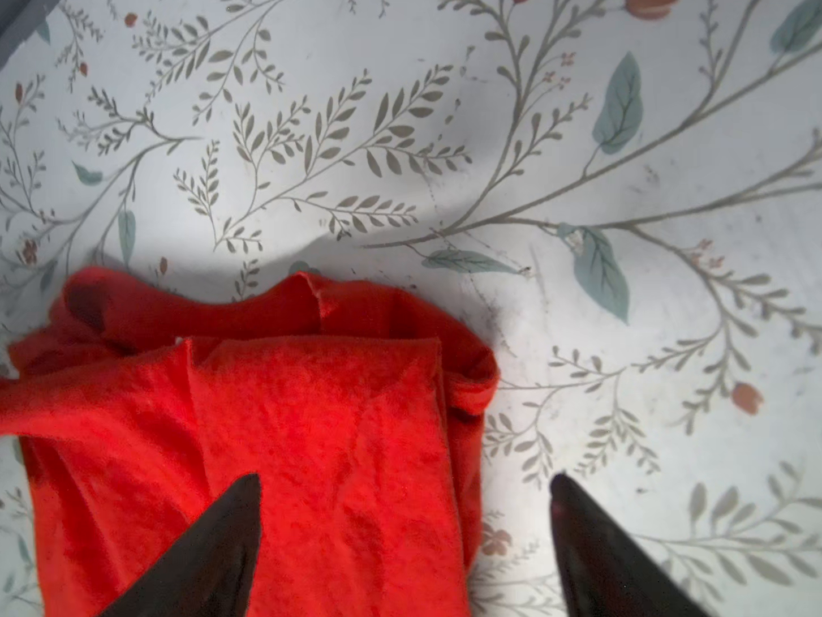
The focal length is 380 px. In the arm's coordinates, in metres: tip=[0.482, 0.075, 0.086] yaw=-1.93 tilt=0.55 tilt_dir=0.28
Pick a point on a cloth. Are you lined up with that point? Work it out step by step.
Cloth: pixel (325, 385)
Where the gripper would land: (434, 443)
Offset right in the picture ≈ -0.039 m
Offset up in the picture ≈ 0.014 m
Picture right, in the arm's axes = (cos(yaw), sin(yaw)) = (cos(-1.93), sin(-1.93)) = (-0.352, -0.936)
Picture up, in the arm's axes = (-sin(yaw), cos(yaw)) = (0.936, -0.352)
Move = offset right × picture right + offset up × picture up = -0.039 × (-0.352, -0.936) + 0.014 × (0.936, -0.352) = (0.027, 0.032) m
Goal = tip + move = (0.482, 0.075) + (0.027, 0.032) = (0.509, 0.107) m
Distance to move = √(0.027² + 0.032²) = 0.042 m
Lined up (within 0.02 m)? 0.042 ≥ 0.02, so no
